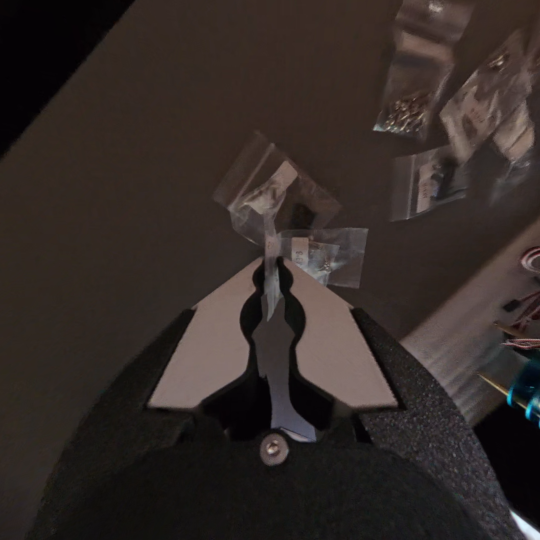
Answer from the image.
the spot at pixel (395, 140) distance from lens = 6.1 inches
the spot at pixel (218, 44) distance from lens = 4.5 inches
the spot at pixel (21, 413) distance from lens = 5.7 inches
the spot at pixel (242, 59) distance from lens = 4.7 inches
